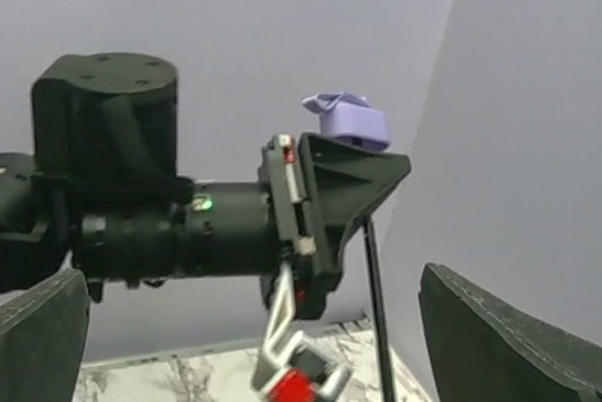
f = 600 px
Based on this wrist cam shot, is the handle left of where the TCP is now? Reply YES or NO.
NO.

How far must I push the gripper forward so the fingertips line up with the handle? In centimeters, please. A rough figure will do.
21 centimetres.

